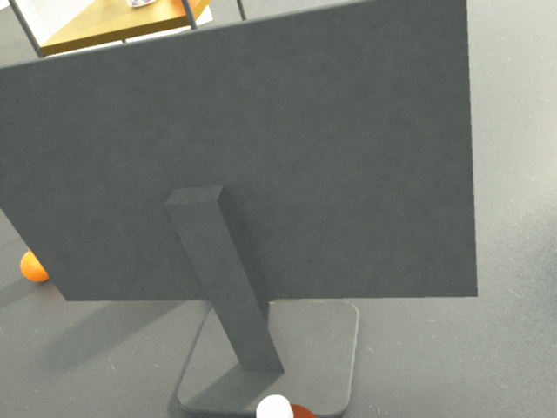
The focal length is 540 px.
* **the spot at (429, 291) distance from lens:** 21.8 in
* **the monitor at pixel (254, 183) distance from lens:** 20.1 in
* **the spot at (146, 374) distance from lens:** 28.4 in
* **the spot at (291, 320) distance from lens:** 28.4 in
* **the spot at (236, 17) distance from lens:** 74.4 in
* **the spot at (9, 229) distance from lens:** 44.1 in
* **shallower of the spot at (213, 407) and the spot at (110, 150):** the spot at (110, 150)
